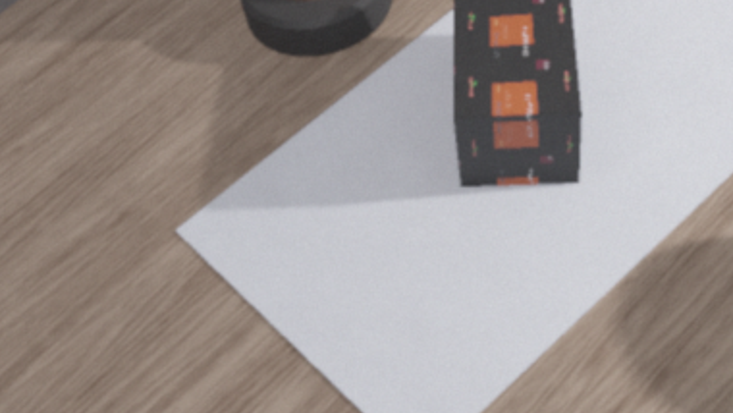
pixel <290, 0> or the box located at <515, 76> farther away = pixel <290, 0>
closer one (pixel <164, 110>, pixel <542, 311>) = pixel <542, 311>
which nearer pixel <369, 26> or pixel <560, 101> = pixel <560, 101>
